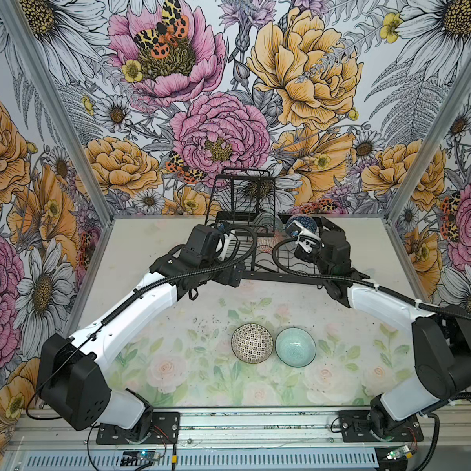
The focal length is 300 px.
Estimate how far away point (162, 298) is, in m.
0.527
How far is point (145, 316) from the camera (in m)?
0.505
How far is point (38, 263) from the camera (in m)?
0.845
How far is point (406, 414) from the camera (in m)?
0.608
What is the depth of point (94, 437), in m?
0.735
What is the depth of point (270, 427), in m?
0.770
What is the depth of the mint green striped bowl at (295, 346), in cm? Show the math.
Opposite edges: (274, 346), (316, 346)
True size ~ 11.7 cm
Size in pixels = 316 - 274 = 42 px
Depth = focal length * true size / size in pixels = 300 * 11.7 / 42 = 83.6 cm
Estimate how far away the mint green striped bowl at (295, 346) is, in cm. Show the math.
Opposite edges: (295, 325), (295, 367)
True size ~ 11.4 cm
Size in pixels = 367 - 325 = 42 px
Depth = focal length * true size / size in pixels = 300 * 11.4 / 42 = 81.4 cm
